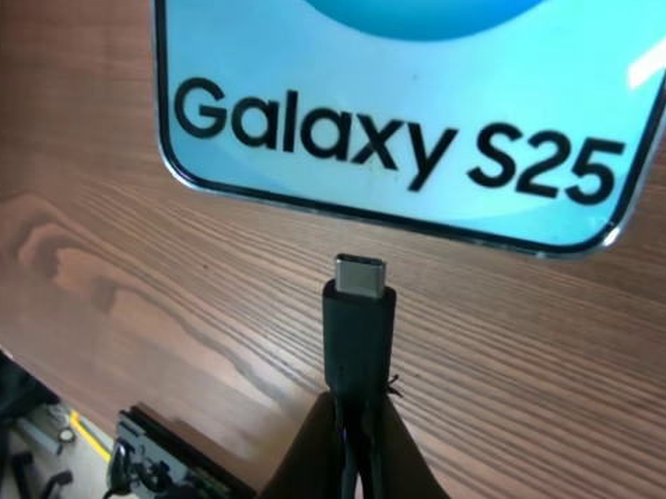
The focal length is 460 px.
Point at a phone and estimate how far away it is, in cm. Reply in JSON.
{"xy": [451, 116], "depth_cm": 5.8}
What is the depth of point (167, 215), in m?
0.465
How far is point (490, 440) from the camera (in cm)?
31.0
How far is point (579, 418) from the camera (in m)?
0.282
